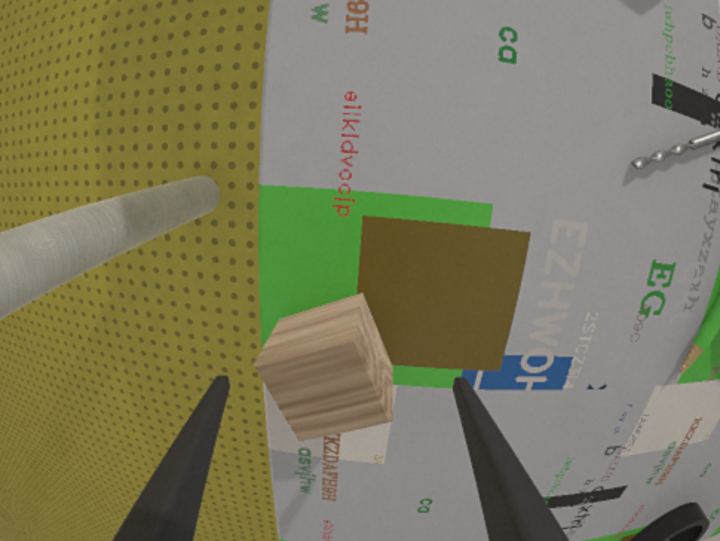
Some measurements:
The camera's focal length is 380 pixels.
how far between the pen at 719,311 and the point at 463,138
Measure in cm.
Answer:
about 17.9 cm
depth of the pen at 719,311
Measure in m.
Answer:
about 0.148 m
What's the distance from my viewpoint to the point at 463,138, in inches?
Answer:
about 5.6 in
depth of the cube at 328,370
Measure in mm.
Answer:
about 133 mm
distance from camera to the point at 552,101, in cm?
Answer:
about 13.3 cm
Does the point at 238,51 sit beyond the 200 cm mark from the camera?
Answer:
no
